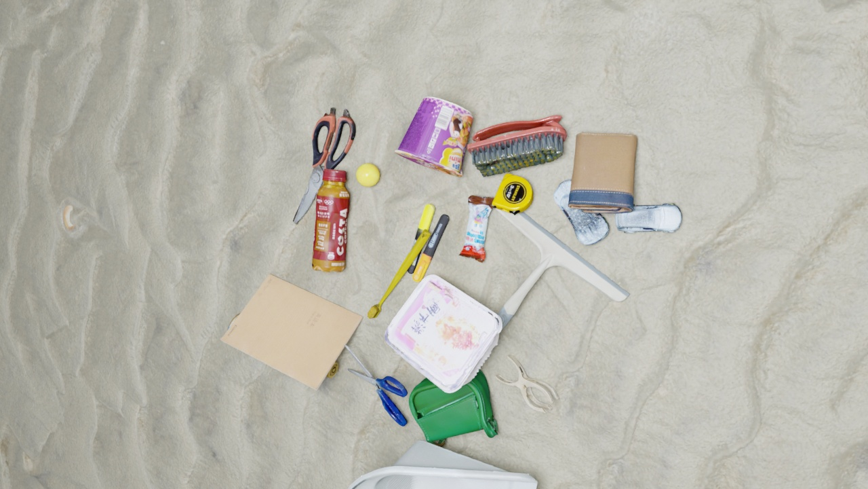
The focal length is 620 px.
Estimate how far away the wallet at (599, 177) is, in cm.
89.2
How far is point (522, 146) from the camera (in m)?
0.909
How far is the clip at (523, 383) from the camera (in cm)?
96.9
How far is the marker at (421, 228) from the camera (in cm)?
103.7
